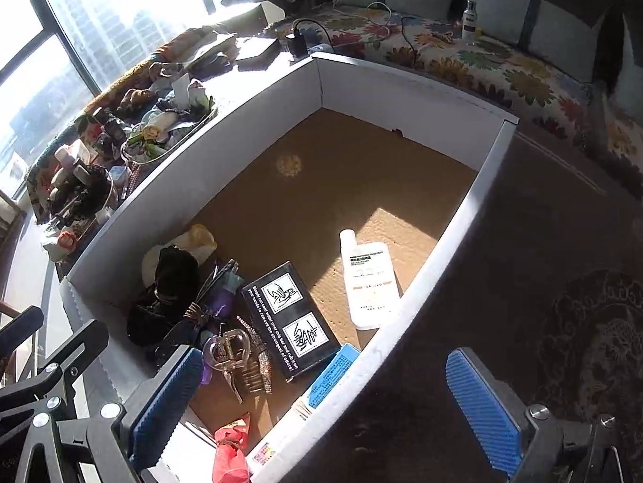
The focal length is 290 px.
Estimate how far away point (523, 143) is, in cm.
36.3
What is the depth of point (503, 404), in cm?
6.6
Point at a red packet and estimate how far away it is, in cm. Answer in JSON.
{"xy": [229, 468], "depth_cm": 16.0}
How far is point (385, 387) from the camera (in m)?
0.251
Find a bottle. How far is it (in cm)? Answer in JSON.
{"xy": [368, 269], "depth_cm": 28.4}
